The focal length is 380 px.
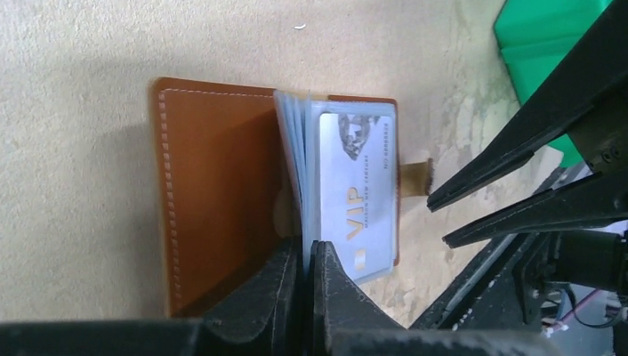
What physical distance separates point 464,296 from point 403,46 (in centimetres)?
21.7

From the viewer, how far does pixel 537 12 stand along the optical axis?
29.5cm

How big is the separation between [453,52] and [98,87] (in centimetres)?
23.9

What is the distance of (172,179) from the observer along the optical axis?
0.416ft

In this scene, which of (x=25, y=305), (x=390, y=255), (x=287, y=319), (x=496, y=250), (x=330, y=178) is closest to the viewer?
(x=287, y=319)

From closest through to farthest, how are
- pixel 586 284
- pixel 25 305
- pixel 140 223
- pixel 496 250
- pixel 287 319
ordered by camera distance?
pixel 287 319 → pixel 25 305 → pixel 140 223 → pixel 496 250 → pixel 586 284

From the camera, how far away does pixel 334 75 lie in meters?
0.20

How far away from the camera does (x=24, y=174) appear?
0.391ft

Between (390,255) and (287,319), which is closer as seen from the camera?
(287,319)

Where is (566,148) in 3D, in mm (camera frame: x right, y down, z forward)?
(248, -29, 366)

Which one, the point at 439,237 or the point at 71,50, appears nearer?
the point at 71,50

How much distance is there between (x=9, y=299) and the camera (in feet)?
0.39

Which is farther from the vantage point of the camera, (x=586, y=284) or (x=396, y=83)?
(x=586, y=284)

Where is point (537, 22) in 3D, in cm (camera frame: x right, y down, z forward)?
(17.6, -12.2, 29.4)

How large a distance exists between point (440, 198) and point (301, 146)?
0.09m

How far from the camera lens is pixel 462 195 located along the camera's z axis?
18.1 cm

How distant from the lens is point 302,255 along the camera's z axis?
12.0cm

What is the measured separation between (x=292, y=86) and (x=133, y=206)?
8.8cm

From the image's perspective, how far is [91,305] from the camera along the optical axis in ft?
0.44

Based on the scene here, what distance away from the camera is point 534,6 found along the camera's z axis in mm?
303

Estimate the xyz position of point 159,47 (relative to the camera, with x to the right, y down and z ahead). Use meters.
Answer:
(-0.057, -0.048, 0.144)

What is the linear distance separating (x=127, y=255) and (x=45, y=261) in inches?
0.95

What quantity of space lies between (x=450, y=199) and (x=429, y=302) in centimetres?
12.7
